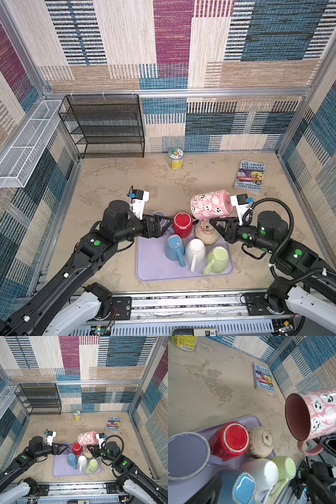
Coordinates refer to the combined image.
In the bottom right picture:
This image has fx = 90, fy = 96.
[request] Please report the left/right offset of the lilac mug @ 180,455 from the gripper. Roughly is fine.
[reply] 14 cm left
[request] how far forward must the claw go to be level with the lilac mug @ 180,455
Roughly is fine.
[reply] approximately 5 cm
